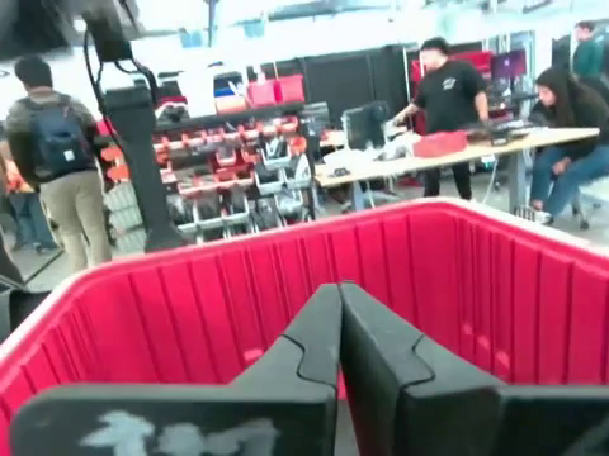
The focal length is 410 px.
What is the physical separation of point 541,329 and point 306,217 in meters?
2.14

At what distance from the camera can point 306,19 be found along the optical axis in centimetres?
445.3

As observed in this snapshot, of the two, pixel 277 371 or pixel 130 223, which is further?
pixel 130 223

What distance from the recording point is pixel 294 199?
2405 mm

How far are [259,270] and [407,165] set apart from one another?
219.4cm

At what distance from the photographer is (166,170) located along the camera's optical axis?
2241 mm

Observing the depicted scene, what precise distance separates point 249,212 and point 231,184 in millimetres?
191

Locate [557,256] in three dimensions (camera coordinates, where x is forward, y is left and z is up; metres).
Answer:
(0.315, -0.193, -0.022)

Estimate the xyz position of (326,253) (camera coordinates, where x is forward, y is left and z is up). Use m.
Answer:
(0.467, -0.025, -0.030)

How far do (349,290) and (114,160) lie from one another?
2915 mm

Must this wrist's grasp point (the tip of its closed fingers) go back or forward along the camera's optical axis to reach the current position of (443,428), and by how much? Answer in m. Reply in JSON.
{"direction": "back", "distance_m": 0.063}

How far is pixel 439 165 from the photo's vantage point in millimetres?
2459

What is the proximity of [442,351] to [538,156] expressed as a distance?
326.7 cm

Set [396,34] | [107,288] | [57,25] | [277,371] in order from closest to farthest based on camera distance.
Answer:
[277,371]
[57,25]
[107,288]
[396,34]

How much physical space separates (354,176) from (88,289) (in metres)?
2.10

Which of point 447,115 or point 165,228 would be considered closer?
point 165,228

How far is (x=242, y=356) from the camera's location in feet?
1.57

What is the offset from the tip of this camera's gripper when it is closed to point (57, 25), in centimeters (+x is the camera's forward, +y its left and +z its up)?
(20.3, 20.0, 17.7)

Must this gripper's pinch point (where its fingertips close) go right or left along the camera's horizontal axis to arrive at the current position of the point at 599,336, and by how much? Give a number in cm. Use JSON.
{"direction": "right", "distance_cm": 19.5}

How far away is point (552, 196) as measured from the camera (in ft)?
9.64

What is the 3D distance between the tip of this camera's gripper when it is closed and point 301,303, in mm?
373

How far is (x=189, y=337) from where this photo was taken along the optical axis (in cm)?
46.2

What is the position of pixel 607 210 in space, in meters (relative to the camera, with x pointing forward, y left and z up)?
(3.169, -2.323, 0.131)

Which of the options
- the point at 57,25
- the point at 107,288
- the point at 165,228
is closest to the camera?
the point at 57,25

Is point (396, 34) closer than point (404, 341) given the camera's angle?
No

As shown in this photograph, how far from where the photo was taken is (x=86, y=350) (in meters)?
0.38

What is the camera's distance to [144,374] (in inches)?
17.92
